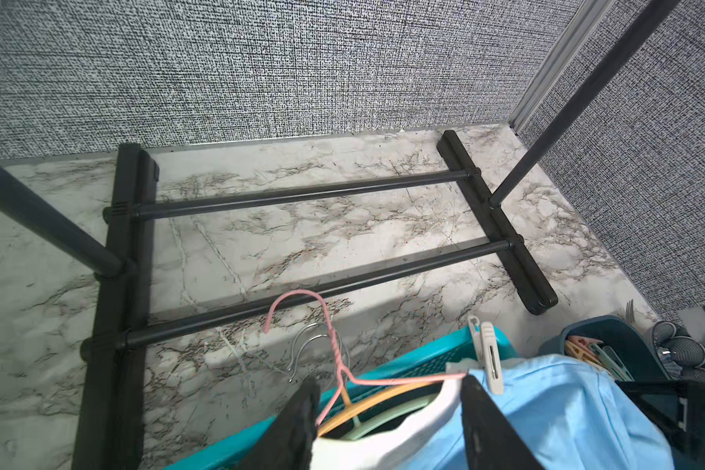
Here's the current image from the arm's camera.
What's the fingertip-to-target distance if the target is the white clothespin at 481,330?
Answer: 17.8 centimetres.
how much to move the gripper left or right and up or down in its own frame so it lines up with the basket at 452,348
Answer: 7.0 centimetres to the right; 12.7 centimetres down.
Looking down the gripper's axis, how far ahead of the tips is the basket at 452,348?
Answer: 13.1 centimetres.
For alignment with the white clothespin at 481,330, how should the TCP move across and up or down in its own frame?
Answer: 9.1 centimetres to the right; 9.3 centimetres down.
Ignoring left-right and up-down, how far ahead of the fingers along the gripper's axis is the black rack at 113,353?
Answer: 11.8 centimetres.
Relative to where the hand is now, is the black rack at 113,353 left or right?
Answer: Left.
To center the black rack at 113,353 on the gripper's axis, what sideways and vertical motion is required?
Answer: 26.3 centimetres to the left; 11.8 centimetres down.
